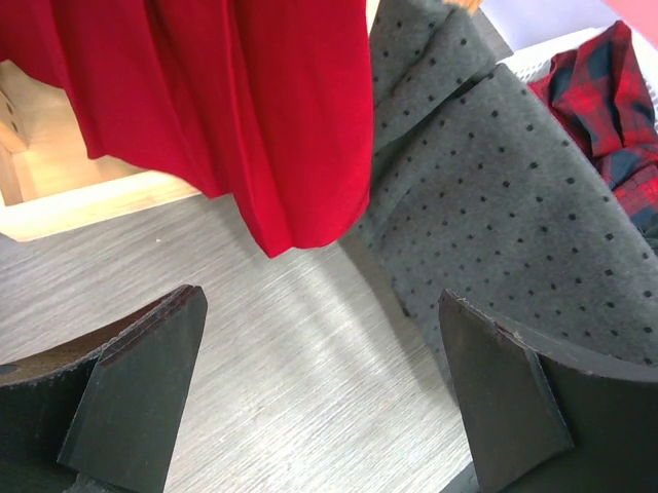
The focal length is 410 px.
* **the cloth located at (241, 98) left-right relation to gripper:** Left
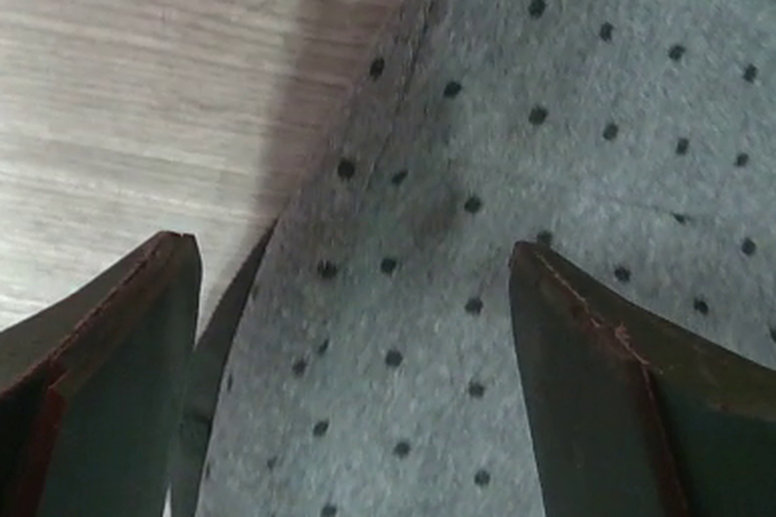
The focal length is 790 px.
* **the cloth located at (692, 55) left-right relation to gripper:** Right
